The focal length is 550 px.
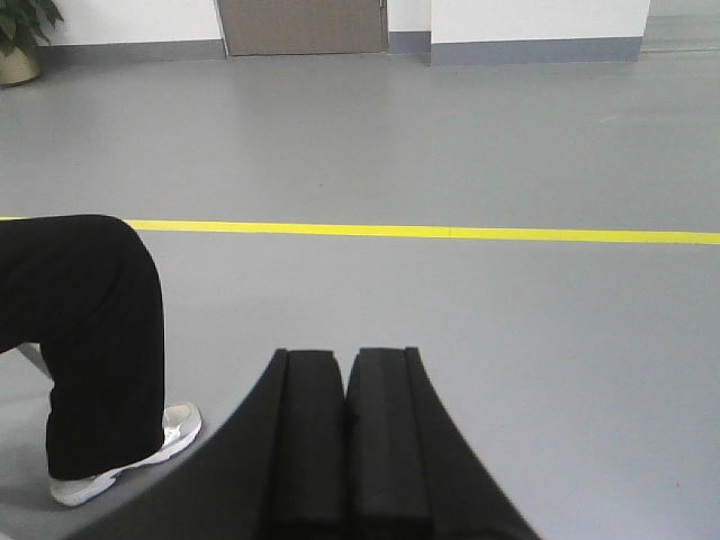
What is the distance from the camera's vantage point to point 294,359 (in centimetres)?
13.1

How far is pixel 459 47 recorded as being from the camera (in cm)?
268.4

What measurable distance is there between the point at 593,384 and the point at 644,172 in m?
0.935

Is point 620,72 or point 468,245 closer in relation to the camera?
point 468,245

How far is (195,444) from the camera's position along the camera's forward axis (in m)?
1.095

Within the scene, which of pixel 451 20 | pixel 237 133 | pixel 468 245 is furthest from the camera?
pixel 451 20

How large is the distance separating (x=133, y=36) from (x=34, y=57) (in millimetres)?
540

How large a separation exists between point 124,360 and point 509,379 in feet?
2.493

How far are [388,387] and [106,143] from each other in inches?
99.60

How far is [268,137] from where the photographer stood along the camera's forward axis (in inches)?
89.87

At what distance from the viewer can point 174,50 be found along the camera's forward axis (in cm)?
325.0

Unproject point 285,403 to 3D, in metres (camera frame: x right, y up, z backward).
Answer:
(-0.012, -0.032, -0.112)

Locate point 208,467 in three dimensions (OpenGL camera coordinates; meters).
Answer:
(-0.022, -0.035, -0.090)

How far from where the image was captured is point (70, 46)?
11.027 ft

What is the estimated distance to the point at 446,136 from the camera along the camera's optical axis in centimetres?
213.8

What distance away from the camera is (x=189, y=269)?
160.2 cm

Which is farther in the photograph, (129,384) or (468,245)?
(468,245)

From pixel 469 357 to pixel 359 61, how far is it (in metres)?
2.092

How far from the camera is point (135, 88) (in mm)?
2926

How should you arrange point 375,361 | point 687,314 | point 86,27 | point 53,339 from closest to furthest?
1. point 375,361
2. point 53,339
3. point 687,314
4. point 86,27

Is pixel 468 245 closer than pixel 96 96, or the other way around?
pixel 468 245

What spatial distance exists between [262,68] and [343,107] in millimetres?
772

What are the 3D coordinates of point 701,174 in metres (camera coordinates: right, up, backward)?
(1.103, 0.220, -1.750)
